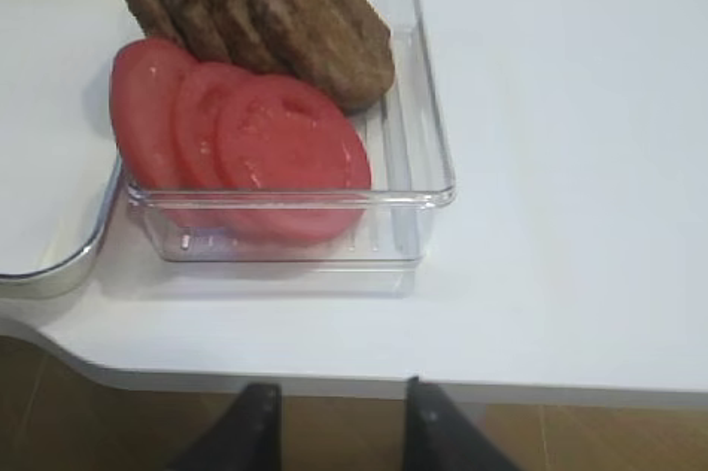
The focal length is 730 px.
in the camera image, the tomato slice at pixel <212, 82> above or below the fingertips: Above
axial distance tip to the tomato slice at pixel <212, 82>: 8.9 inches
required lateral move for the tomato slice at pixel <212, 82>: Left
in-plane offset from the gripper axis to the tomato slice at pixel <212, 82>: Left: 2.3 inches, up: 1.3 inches
